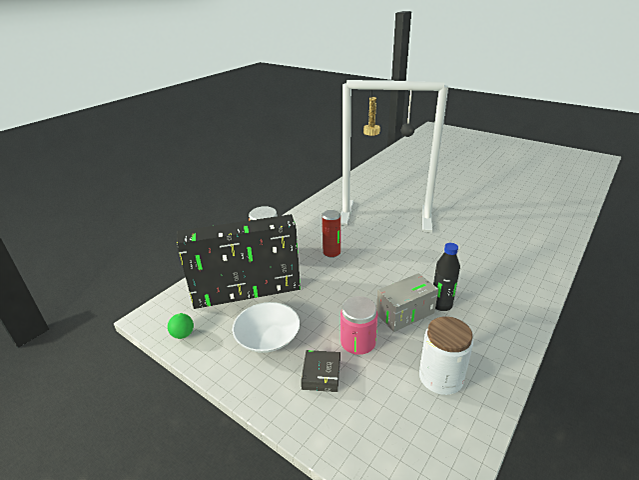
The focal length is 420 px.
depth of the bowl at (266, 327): 39.5 inches
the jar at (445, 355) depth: 30.6 inches
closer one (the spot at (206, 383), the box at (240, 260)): The spot at (206, 383)
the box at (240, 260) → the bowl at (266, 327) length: 6.8 inches
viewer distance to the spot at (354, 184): 64.1 inches
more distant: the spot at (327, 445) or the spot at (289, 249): The spot at (289, 249)
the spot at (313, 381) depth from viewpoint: 33.2 inches
